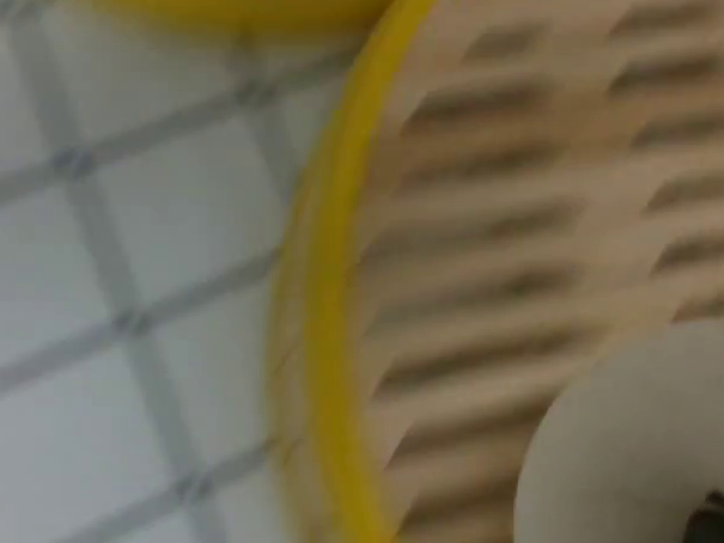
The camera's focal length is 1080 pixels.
From where this photo was taken, how far away is pixel (78, 174)? Round it. Around 26 cm.
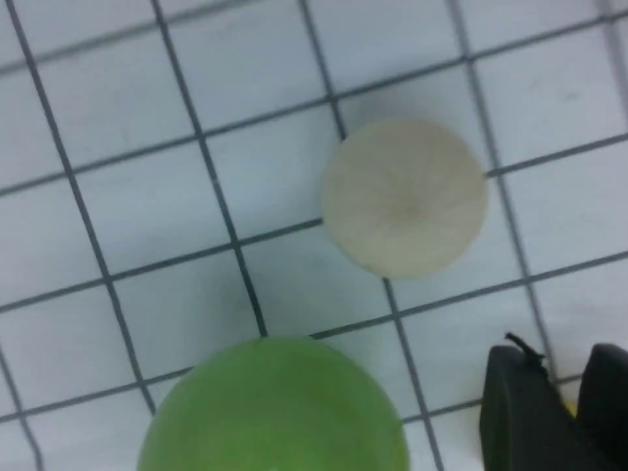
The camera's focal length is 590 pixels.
From where this photo was taken, how far away is pixel (526, 197)? Round it. Around 21 cm.
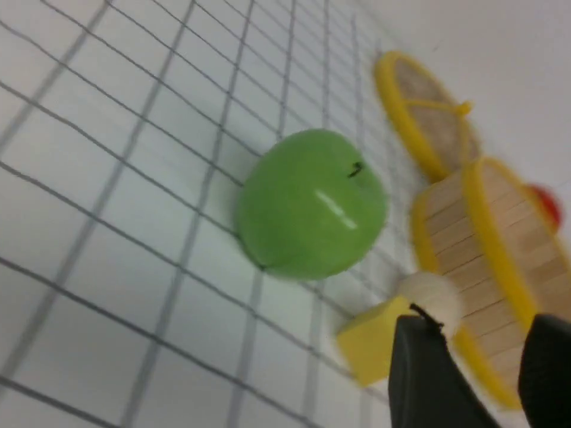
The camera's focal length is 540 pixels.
From where this photo was taken, how far away is pixel (216, 307)? Round it. Around 26 cm.
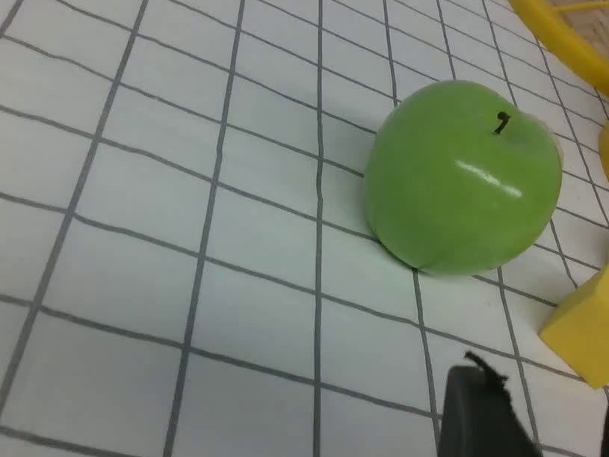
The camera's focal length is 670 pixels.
From where this photo was taken, how far away is pixel (92, 203)? Round it. Around 24 cm.
